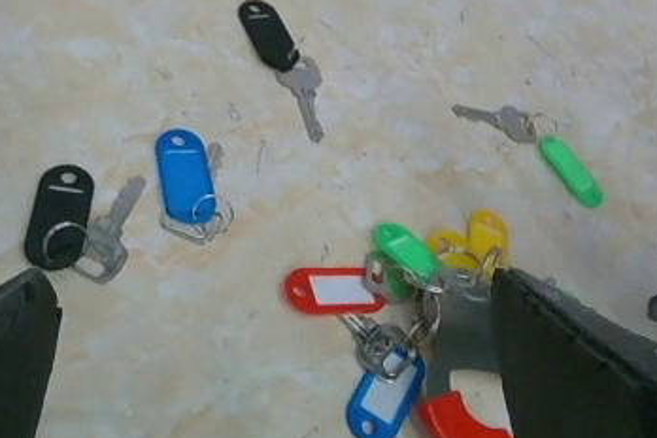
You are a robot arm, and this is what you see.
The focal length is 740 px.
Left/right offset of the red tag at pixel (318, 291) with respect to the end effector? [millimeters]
right 18 mm
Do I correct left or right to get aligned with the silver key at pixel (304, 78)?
right
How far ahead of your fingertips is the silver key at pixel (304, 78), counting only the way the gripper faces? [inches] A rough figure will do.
~8 in
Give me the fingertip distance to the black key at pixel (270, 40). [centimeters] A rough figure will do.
~25 cm
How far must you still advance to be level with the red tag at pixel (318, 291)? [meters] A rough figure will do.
~0.09 m
